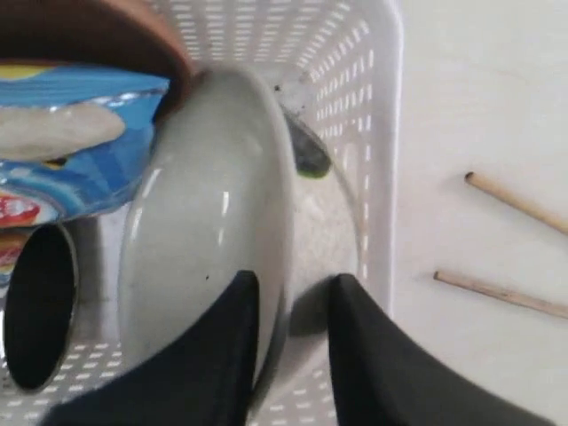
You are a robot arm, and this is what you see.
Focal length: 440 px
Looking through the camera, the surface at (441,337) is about 232 mm away.
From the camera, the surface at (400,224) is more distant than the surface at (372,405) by 151 mm.
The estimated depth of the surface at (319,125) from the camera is 211 mm.
